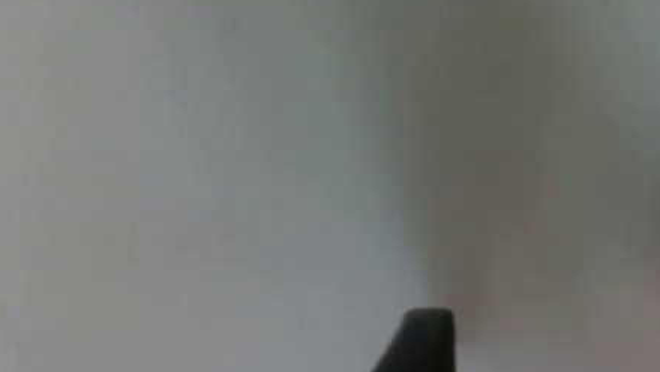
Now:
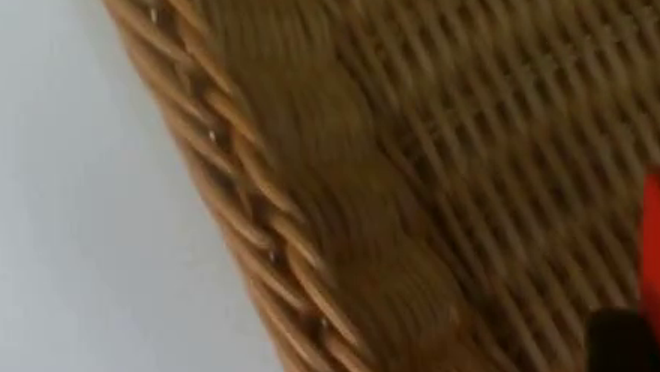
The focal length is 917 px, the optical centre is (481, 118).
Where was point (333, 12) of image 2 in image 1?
out of view
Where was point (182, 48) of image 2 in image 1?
out of view
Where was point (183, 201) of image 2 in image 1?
out of view
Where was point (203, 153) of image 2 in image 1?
out of view
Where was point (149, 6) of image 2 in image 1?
out of view
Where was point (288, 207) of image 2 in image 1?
out of view
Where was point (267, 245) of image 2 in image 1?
out of view
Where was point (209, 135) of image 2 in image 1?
out of view
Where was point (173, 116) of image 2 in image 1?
out of view
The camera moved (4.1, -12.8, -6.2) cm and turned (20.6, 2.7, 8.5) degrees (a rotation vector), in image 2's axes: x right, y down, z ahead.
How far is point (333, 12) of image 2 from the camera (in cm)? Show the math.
Same point in image 1: out of view, so can't triangulate
Depth by eye ≈ 21.4 cm
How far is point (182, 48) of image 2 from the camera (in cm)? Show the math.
Same point in image 1: out of view, so can't triangulate
Depth by eye ≈ 15.8 cm
